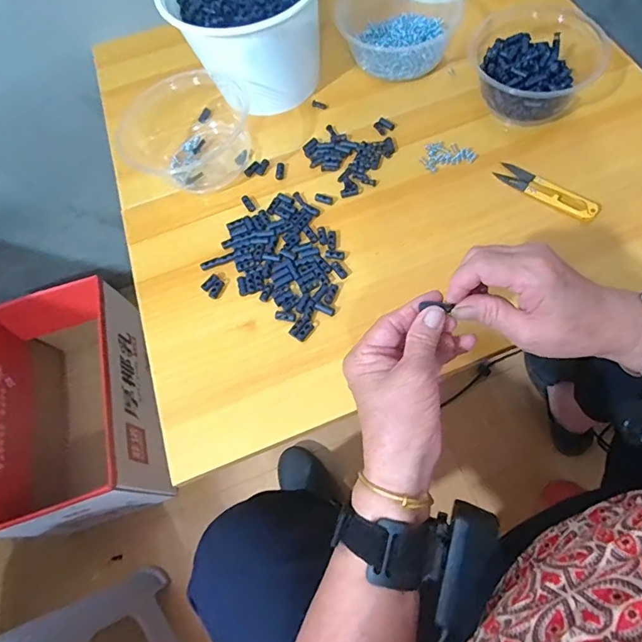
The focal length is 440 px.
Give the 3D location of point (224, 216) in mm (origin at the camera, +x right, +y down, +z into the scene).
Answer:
(-93, -104, 456)

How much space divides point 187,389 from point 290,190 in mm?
218

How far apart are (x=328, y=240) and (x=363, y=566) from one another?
0.277 m

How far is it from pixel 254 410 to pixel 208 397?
0.135ft

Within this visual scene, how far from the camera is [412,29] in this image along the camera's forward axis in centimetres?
49.0

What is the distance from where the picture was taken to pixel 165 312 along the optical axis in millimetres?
431

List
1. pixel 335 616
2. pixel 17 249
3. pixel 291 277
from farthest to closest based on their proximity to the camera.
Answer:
1. pixel 17 249
2. pixel 291 277
3. pixel 335 616

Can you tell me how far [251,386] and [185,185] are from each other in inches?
8.92

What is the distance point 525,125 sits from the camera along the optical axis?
429 mm

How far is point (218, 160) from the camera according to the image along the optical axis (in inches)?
18.96

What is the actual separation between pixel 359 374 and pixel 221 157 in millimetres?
316

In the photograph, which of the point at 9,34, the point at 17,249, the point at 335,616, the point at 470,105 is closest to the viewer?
the point at 335,616

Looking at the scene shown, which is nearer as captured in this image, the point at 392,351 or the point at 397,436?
the point at 397,436

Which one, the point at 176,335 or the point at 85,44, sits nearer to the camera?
the point at 176,335

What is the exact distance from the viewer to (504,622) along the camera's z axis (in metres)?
0.222

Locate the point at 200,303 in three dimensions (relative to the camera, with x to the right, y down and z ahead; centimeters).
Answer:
(-10.8, -1.7, 42.9)

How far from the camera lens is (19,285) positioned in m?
0.954

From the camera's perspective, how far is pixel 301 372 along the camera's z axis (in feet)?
1.280

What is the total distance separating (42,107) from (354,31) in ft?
1.473

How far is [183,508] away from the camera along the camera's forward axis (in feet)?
2.690

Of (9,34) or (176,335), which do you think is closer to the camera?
(176,335)

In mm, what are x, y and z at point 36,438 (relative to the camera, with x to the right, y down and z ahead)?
(-478, 199, 831)

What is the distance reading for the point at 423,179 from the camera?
17.46 inches
